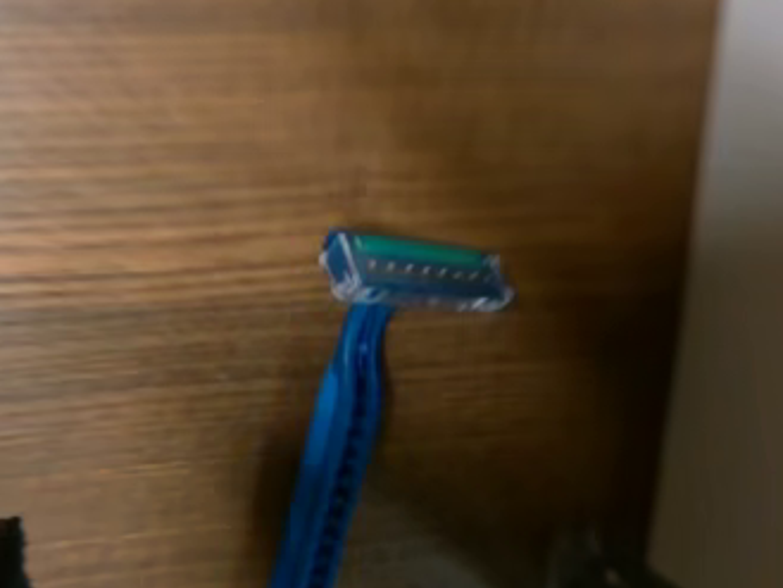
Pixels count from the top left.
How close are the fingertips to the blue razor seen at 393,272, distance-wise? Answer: My estimate: 6.6 cm.
